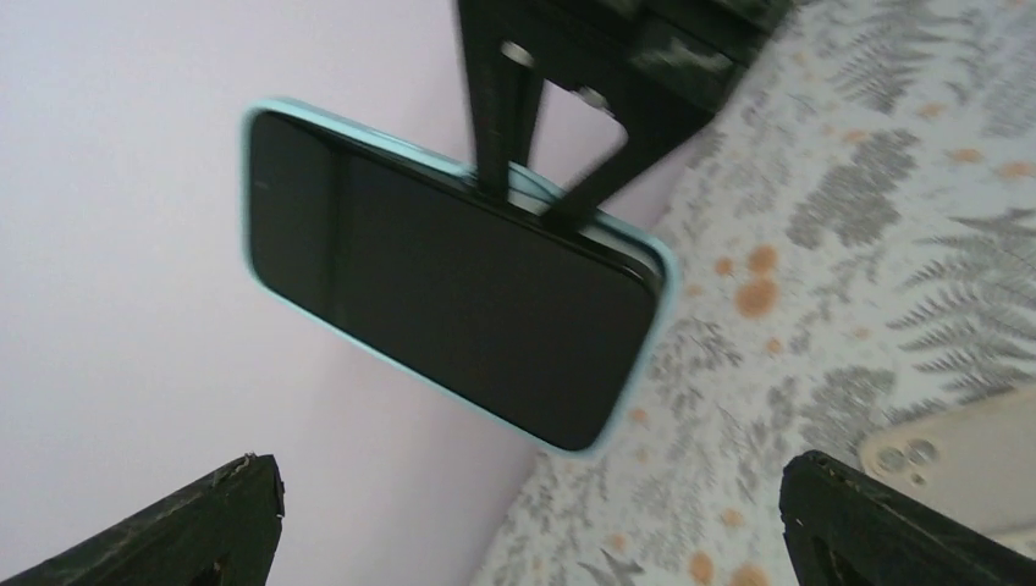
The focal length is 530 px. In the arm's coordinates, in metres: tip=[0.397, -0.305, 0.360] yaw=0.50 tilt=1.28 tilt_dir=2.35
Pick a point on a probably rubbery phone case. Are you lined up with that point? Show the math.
Probably rubbery phone case: pixel (534, 192)
Spot straight below the gripper: below the picture
Error right in the picture ≈ 0.000 m
Error up in the picture ≈ 0.086 m
Picture right, in the arm's axes = (cos(yaw), sin(yaw)) = (cos(0.50), sin(0.50)) = (0.878, 0.479)
Picture up, in the arm's axes = (-sin(yaw), cos(yaw)) = (-0.479, 0.878)
Move = error right × picture right + error up × picture up = 0.000 × (0.878, 0.479) + 0.086 × (-0.479, 0.878) = (-0.041, 0.076) m
New position = tip + move = (0.397, -0.305) + (-0.041, 0.076) = (0.356, -0.229) m
Distance to move = √((-0.041)² + 0.076²) = 0.086 m
Lined up (within 0.02 m)? 0.086 ≥ 0.02, so no
